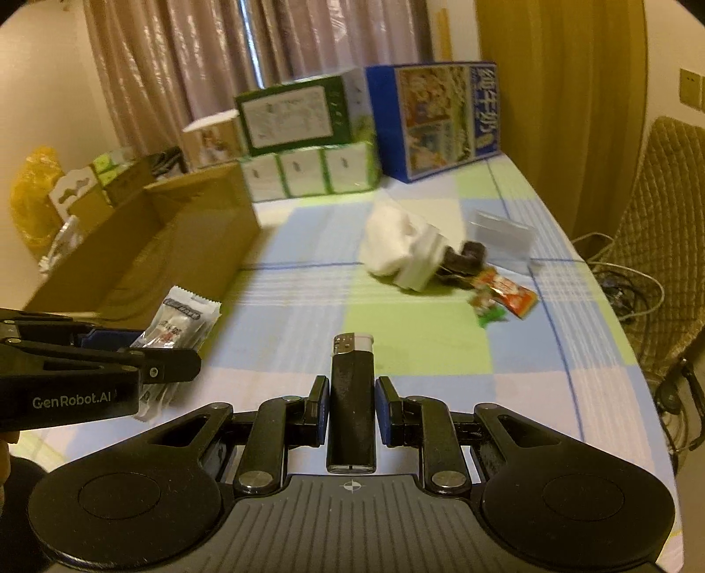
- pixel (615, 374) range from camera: 0.241 meters.
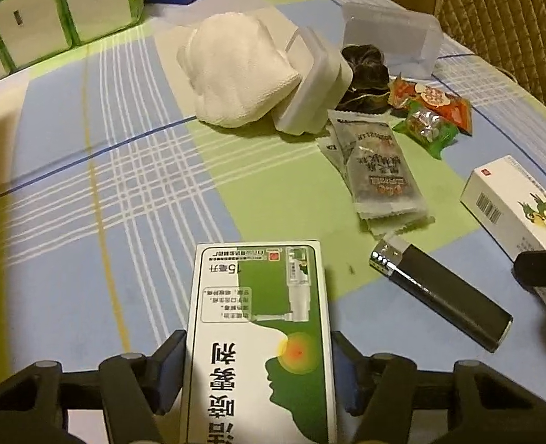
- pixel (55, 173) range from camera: 0.259 meters.
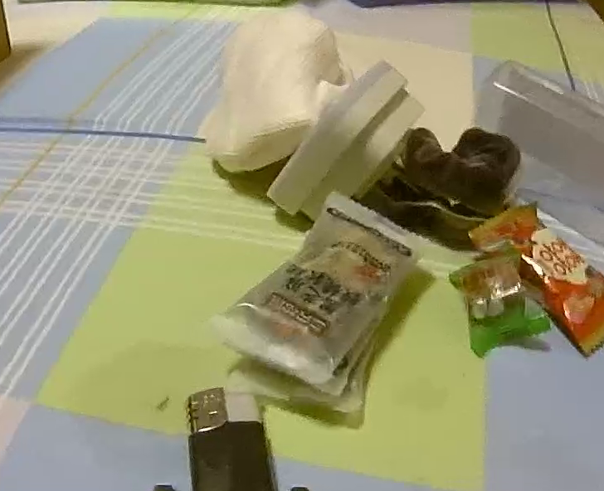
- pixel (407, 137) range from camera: 0.263 meters.
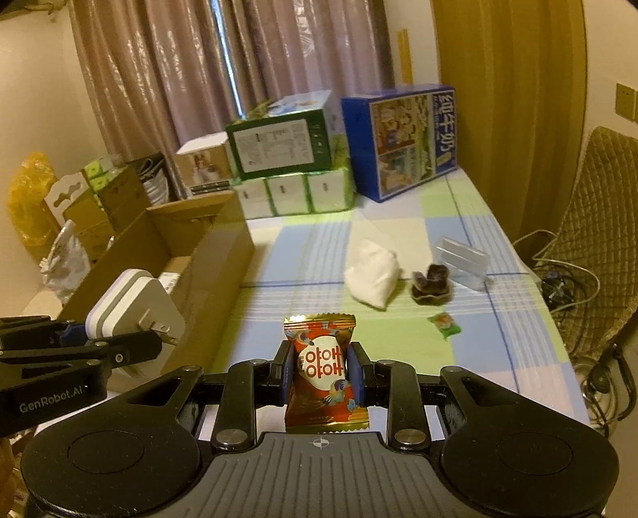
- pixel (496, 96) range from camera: 0.634 meters.
